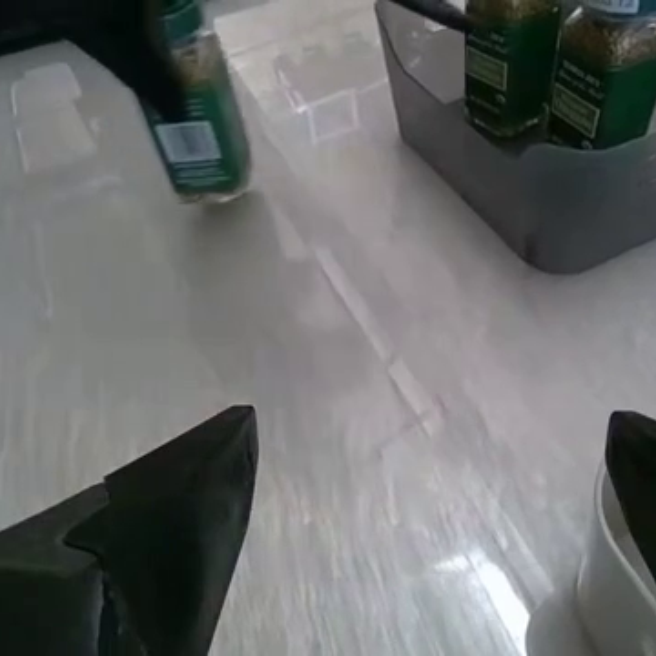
if the gripper stays where it is, does the grey tray at x=574, y=203 have to go left to line up with it? (Y/N)

Y.

From the grey tray at x=574, y=203, in which camera directions and by how much does the green-lidded jar at x=618, y=30 lie? Left/right, up/down, forward/back please.

0.026 m right / 0.086 m up / 0.013 m forward.

